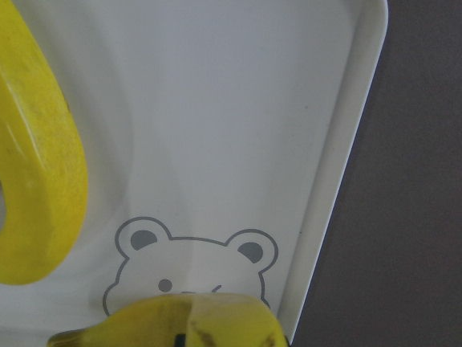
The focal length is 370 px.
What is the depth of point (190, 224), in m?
0.227
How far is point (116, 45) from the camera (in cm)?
18.8
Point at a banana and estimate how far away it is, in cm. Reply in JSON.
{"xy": [2, 78], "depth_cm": 15.6}
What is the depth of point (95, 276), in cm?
24.0
